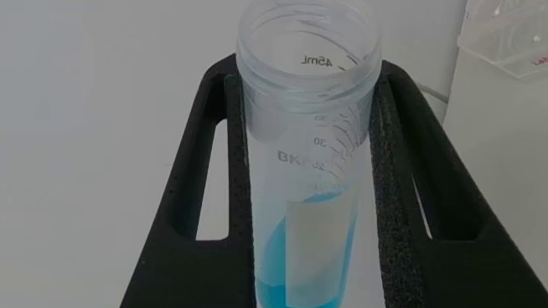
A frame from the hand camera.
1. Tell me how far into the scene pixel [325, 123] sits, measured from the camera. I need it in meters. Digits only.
0.116
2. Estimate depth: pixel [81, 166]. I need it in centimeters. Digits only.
37.5
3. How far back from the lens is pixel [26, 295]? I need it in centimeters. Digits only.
35.2
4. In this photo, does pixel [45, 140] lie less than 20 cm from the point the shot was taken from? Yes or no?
No.
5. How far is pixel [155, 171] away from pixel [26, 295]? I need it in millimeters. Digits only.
115
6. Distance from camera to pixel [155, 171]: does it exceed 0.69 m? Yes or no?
No.
